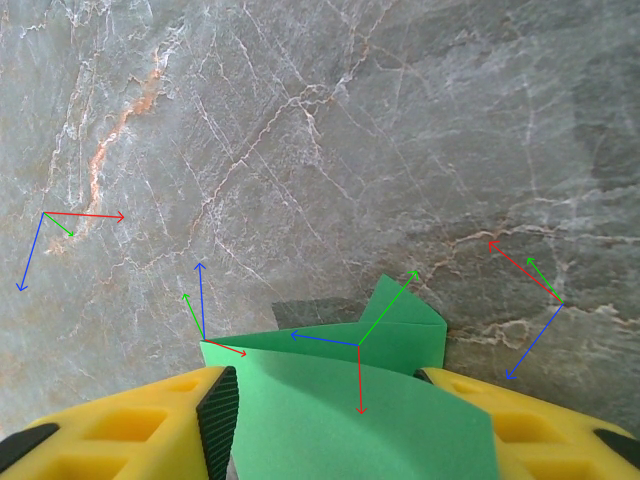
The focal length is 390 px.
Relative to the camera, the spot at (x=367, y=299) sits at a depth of 9.7 centimetres.
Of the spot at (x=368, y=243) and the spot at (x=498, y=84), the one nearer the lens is the spot at (x=498, y=84).
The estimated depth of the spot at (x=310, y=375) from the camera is 8.9 centimetres.
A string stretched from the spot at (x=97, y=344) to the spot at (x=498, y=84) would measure 23.7 centimetres.
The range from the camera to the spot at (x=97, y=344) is 22.0 centimetres.
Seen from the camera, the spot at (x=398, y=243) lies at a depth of 8.8 centimetres.
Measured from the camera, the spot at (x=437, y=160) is 7.8 centimetres away.
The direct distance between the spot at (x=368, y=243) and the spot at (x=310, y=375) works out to 3.3 centimetres.
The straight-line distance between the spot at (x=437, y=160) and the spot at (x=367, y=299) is 3.8 centimetres.
